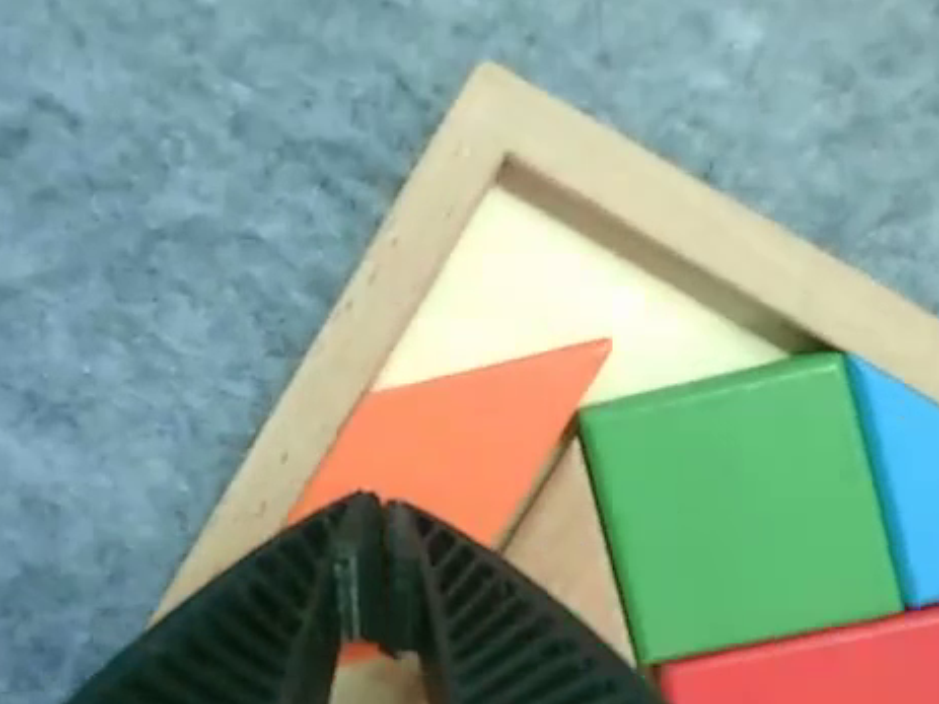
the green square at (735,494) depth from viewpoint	4.6 inches.
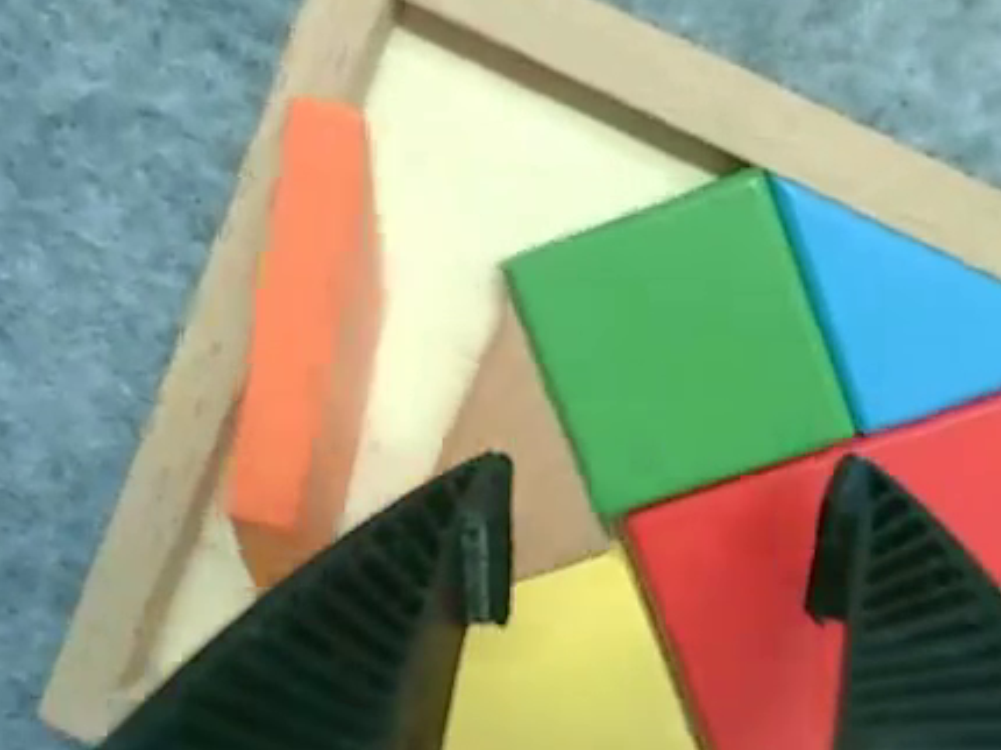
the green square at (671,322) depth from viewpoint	5.1 inches.
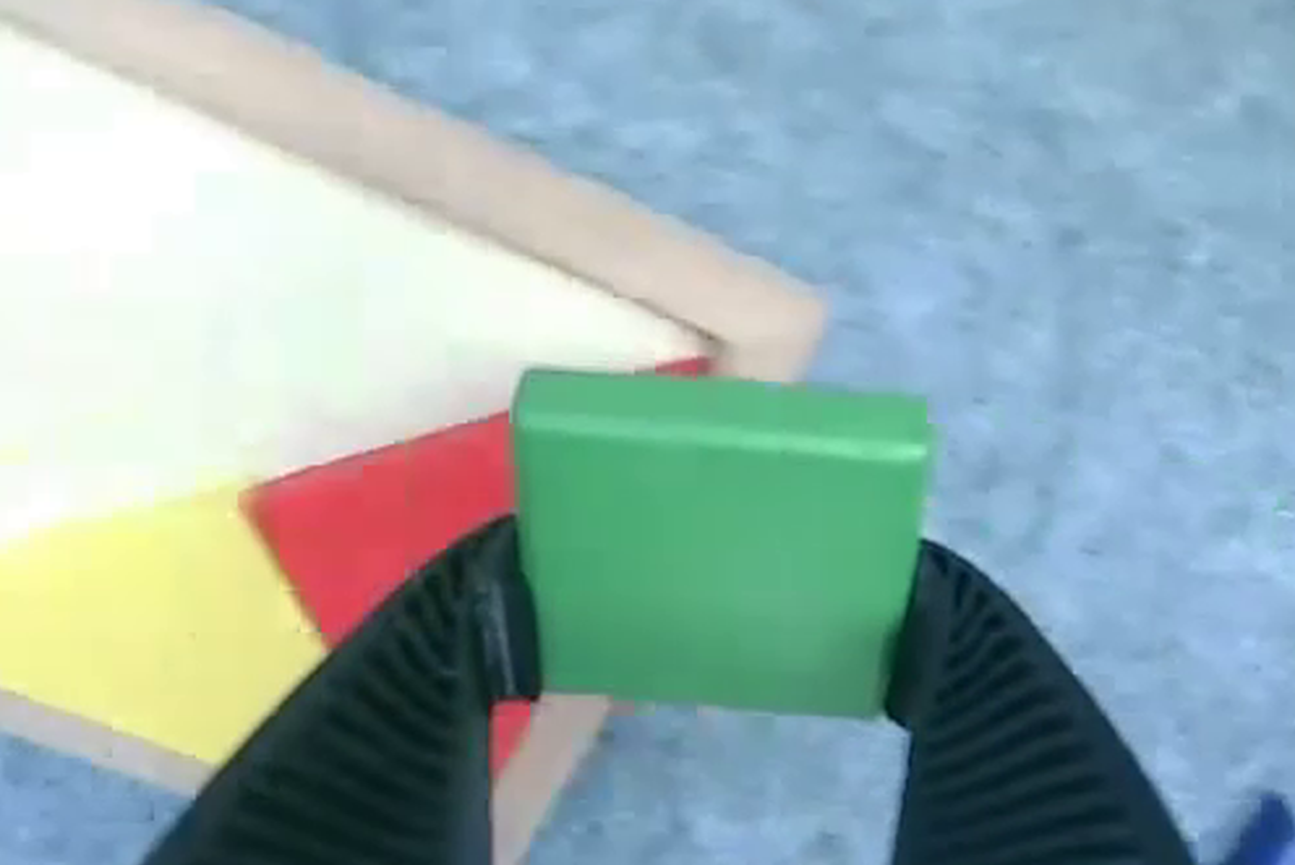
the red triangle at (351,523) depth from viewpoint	6.4 inches.
